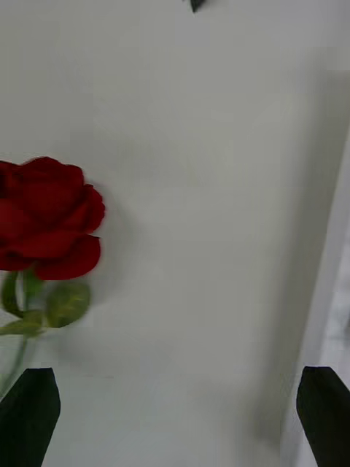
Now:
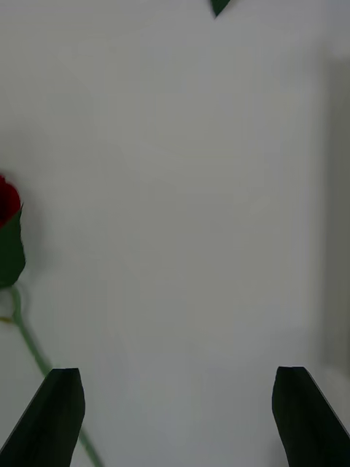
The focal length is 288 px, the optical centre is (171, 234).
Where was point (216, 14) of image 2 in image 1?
[195, 8]
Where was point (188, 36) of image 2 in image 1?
[160, 31]
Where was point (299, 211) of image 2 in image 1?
[257, 250]
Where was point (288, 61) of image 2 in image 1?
[273, 70]
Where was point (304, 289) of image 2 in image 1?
[249, 341]
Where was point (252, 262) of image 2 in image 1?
[193, 298]
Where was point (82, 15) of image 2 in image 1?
[53, 2]
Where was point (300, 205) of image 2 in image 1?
[259, 243]
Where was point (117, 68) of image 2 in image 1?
[80, 62]
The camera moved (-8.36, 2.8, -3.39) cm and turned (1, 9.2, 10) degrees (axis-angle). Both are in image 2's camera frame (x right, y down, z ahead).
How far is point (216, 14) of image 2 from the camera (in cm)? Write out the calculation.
Same point in image 1: (195, 8)
Lens distortion: small
Without the rotation = (195, 8) rotated by (-1, -9.2, -10) degrees = (110, 17)
Shift in x = 110 - 216 = -106 px
Pixels from centre = 110 - 171 = -61 px
Depth = (focal length * move right - pixels from centre * move ahead) / shift = (288 * (-8.36) - (-61) * (-3.39)) / (-106) = (-2407.68 - 206.79) / (-106) = -2614.47 / (-106) = 24.7 cm
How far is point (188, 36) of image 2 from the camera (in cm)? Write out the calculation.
Same point in image 1: (160, 31)
Lens distortion: small
Without the rotation = (160, 31) rotated by (-1, -9.2, -10) degrees = (78, 42)
Shift in x = 78 - 188 = -110 px
Pixels from centre = 78 - 171 = -93 px
Depth = (focal length * move right - pixels from centre * move ahead) / shift = (288 * (-8.36) - (-93) * (-3.39)) / (-110) = (-2407.68 - 315.27) / (-110) = -2722.95 / (-110) = 24.8 cm
